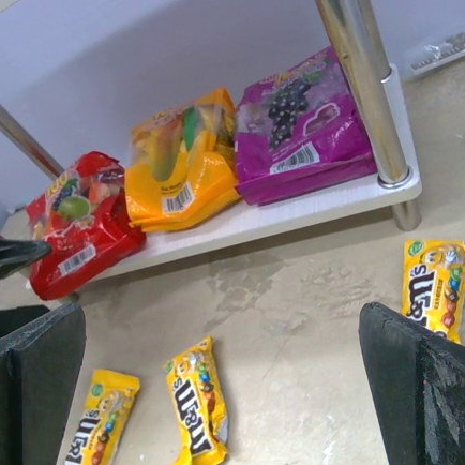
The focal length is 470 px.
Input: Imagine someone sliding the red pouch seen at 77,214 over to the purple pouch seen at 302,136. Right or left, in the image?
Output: right
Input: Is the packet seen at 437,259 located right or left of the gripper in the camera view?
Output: right
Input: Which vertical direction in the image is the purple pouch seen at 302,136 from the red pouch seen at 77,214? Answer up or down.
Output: up
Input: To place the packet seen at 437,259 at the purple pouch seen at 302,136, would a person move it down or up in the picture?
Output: up
